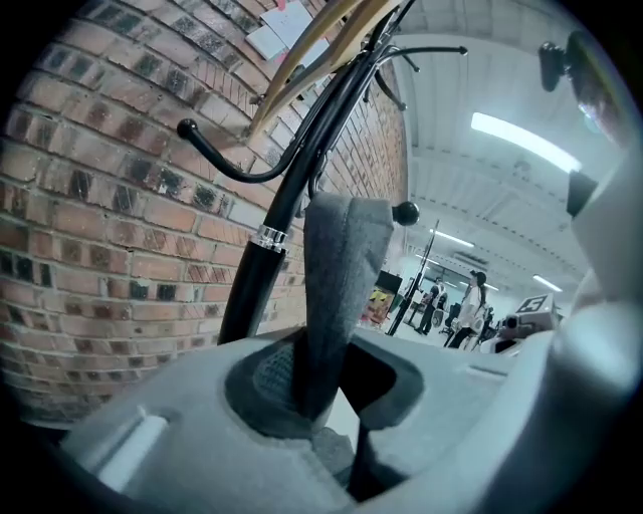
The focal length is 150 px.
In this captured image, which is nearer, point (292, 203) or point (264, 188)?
point (292, 203)

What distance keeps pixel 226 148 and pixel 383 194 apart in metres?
1.272

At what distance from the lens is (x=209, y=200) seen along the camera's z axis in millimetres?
283

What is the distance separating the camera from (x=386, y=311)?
1.458 meters

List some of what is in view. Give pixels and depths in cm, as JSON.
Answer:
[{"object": "knobbed hook", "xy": [406, 212], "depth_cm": 11.5}, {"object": "grey strap", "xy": [338, 291], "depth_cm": 7.7}]

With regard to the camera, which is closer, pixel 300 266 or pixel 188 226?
pixel 188 226

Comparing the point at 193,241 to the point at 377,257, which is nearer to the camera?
the point at 377,257

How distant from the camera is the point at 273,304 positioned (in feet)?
1.989

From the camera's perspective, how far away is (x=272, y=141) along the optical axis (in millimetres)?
340

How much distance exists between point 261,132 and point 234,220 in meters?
0.239

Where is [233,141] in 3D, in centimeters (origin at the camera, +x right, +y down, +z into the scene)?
(-20.1, -26.2, 26.6)

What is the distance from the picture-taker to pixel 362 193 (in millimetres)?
889

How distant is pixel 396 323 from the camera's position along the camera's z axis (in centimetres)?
130.9

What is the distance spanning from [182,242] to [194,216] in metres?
0.064

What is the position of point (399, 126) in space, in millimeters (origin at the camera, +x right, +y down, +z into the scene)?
(699, -1171, 1035)

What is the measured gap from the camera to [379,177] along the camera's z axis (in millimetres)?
1024

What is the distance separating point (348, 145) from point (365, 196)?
395mm

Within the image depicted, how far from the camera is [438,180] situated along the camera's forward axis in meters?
2.157
